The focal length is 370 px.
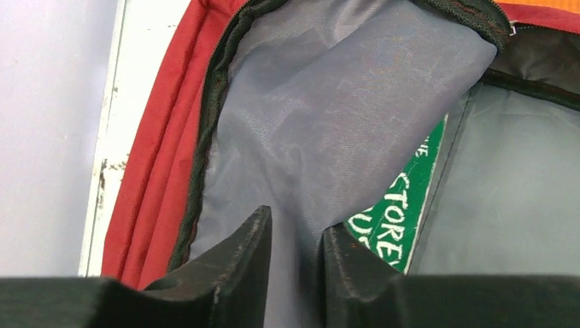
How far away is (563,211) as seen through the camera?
24.0cm

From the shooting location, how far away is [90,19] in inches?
16.47

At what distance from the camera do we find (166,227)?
0.900 ft

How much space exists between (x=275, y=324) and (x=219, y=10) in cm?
23.0

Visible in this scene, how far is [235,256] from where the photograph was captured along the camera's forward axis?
0.092m

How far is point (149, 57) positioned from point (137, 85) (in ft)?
0.101

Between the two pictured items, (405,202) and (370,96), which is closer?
(370,96)

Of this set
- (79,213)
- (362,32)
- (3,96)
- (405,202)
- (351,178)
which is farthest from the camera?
(79,213)

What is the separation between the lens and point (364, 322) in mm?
47

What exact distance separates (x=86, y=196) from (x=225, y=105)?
1.078 feet

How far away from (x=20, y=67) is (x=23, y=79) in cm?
1.1

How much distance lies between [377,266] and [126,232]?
0.246 meters

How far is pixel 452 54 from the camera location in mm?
141

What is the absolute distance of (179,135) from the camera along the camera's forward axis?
0.281m

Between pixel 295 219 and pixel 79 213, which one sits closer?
pixel 295 219

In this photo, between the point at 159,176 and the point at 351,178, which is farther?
the point at 159,176

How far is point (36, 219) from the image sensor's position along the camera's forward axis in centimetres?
37.9

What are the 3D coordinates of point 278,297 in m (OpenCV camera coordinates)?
(-0.004, 0.048, 0.133)

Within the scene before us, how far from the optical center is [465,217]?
263 mm

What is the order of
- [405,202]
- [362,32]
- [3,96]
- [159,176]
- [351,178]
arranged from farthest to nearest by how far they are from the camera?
[3,96] → [159,176] → [405,202] → [362,32] → [351,178]

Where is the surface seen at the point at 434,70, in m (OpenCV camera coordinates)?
(0.056, -0.036, 0.140)

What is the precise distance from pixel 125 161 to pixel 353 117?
0.307 metres

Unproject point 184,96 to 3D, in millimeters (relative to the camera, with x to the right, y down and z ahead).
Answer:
(-79, -51, 285)
